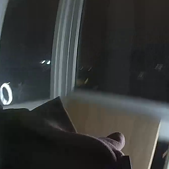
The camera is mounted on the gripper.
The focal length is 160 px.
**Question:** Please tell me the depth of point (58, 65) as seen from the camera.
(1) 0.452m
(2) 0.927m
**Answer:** (2) 0.927m

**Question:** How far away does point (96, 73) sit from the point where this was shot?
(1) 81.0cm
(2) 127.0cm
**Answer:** (1) 81.0cm

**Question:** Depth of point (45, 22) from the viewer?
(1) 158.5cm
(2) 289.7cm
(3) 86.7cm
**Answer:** (3) 86.7cm

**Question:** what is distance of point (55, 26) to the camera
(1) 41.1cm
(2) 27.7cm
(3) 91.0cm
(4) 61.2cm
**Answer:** (3) 91.0cm

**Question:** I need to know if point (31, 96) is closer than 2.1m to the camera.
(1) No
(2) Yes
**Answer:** (2) Yes

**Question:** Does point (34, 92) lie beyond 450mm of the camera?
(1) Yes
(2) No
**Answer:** (1) Yes

